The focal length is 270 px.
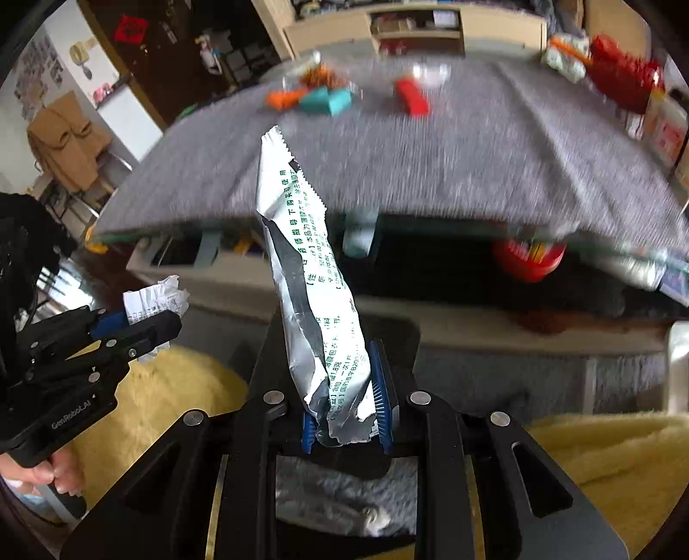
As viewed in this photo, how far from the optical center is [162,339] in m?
0.129

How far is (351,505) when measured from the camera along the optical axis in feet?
1.253

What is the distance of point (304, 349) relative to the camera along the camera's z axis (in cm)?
7.2

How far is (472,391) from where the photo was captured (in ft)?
1.419

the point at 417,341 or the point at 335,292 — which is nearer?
the point at 335,292

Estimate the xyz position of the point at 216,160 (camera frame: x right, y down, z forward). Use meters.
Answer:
(-0.171, -0.167, 0.300)

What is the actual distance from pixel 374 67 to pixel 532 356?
61.6cm

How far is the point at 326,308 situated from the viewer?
0.248 ft

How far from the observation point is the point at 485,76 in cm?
26.3

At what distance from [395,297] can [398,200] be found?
17.8 cm

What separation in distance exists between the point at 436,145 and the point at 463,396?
17.02 inches

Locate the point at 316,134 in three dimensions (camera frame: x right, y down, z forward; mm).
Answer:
(-30, -164, 257)

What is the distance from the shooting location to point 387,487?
387 millimetres

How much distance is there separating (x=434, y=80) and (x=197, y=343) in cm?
78.0

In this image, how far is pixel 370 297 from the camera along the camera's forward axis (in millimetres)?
348

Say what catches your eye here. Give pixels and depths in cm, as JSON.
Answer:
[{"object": "paper", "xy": [155, 297], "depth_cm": 13.4}]

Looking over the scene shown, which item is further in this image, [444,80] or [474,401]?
[474,401]

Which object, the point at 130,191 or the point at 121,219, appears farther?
the point at 130,191
